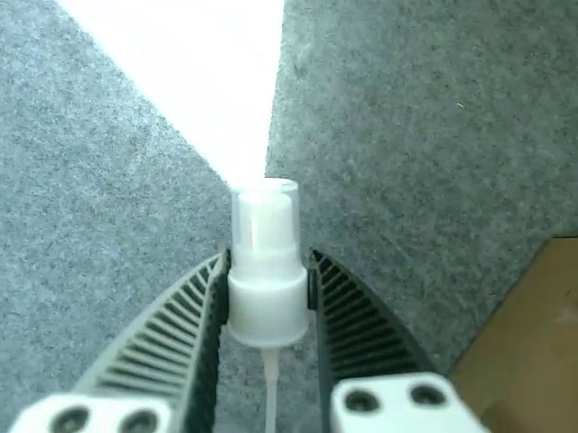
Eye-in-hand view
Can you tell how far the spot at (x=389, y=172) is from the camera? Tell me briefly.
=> Maybe 27.6 cm.
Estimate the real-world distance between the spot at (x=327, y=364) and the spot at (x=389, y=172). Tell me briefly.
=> Around 20.8 cm, point to point.
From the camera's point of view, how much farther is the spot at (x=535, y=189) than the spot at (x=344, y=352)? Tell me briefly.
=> Just about 19.8 cm.
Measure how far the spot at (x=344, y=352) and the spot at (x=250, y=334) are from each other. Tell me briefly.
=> My estimate is 3.7 cm.
